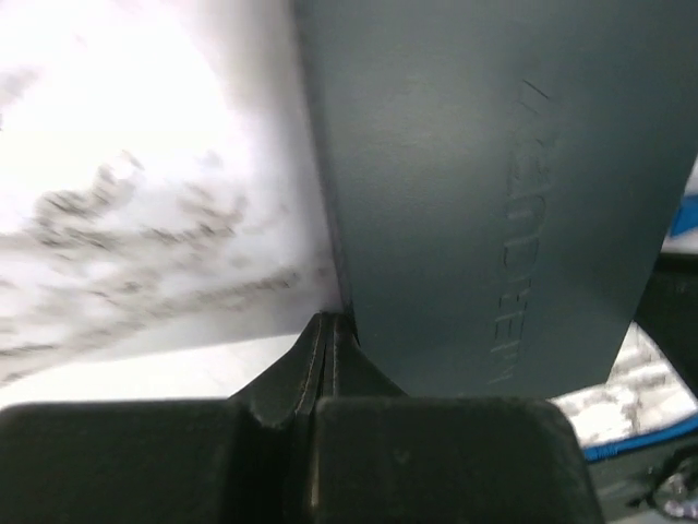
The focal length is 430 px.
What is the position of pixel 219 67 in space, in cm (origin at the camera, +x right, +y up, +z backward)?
(-3.0, 4.5, -9.5)

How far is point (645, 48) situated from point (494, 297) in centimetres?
6.8

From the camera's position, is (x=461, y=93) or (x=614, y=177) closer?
(x=461, y=93)

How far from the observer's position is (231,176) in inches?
4.36

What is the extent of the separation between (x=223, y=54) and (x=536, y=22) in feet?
0.21

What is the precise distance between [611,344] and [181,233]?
0.15 m

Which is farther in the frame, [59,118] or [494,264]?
[494,264]

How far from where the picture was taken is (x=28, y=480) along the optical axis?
1.20 inches

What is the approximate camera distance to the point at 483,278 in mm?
119

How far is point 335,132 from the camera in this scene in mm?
83

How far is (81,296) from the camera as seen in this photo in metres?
0.12

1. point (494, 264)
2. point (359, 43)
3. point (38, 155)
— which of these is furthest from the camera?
point (494, 264)

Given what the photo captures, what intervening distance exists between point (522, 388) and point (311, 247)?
9.8 cm

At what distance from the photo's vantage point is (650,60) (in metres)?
0.09

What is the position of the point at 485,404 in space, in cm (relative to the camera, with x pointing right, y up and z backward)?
(1.1, -1.1, -3.4)

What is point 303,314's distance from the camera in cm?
14.7

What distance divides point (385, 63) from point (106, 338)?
0.12m

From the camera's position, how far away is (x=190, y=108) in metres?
0.10

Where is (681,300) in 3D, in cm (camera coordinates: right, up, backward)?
(10.8, -1.1, -13.8)

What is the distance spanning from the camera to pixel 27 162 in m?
0.10

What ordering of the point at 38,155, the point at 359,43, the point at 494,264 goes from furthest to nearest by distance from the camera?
the point at 494,264 > the point at 38,155 > the point at 359,43

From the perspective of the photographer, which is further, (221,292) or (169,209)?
(221,292)

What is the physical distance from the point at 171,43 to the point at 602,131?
9.8 centimetres
